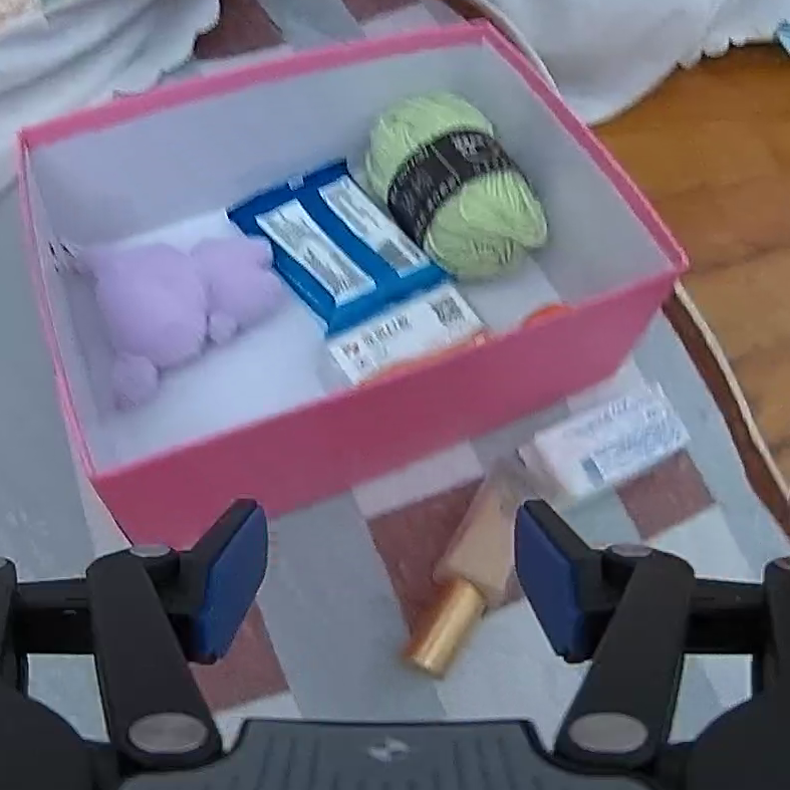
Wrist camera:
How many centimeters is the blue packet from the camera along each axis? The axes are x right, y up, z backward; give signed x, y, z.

-2.1, 5.3, -41.0

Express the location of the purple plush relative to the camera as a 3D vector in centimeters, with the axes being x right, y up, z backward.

-10.9, 2.5, -36.8

